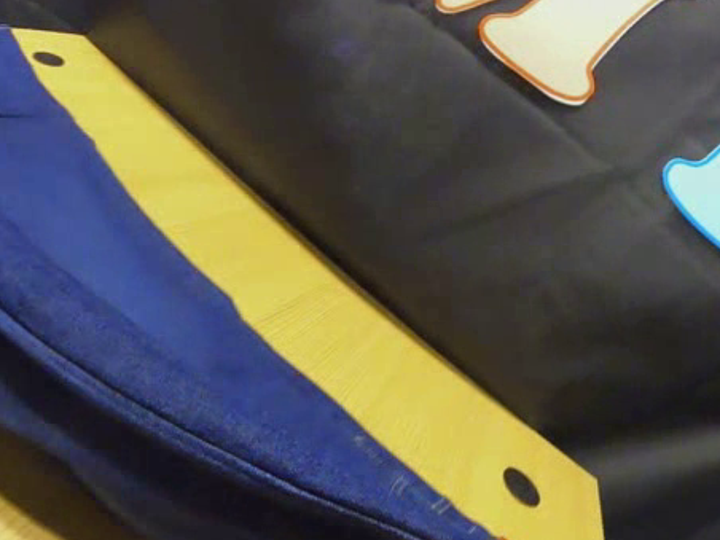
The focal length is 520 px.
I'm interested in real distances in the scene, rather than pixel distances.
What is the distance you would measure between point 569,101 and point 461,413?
1.394 feet

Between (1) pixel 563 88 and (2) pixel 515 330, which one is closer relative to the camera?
(1) pixel 563 88

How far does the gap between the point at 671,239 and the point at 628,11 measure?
314 millimetres

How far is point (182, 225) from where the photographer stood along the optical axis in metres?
0.50

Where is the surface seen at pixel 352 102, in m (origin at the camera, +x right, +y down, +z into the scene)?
(-0.016, -0.220, 0.564)

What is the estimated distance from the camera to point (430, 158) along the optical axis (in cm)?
55.8

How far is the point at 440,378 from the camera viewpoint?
60.2 cm

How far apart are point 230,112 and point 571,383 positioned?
1.979ft

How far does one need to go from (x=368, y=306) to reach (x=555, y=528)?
1.236 ft

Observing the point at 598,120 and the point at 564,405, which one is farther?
the point at 564,405

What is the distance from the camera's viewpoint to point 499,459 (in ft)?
1.72

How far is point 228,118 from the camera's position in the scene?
0.63 metres

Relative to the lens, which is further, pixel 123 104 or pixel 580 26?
pixel 123 104

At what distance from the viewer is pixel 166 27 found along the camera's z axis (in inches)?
24.23

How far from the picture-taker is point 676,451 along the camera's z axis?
61.1 centimetres

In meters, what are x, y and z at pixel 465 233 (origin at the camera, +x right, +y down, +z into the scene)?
(0.120, -0.049, 0.573)

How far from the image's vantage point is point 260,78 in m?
0.59

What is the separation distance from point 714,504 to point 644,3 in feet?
2.82

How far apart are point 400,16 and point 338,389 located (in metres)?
0.46

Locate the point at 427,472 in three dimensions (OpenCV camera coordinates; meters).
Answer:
(0.056, 0.209, 0.428)

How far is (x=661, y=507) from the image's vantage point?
24.82 inches
